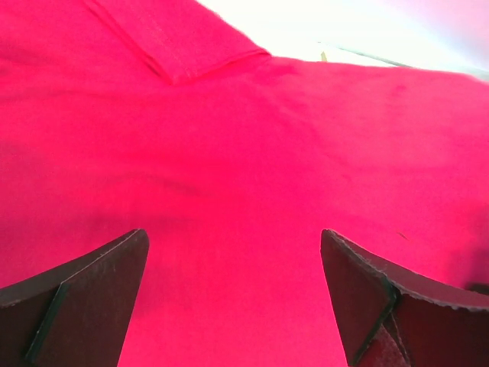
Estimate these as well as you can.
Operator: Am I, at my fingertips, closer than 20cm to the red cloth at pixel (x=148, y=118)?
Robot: Yes.
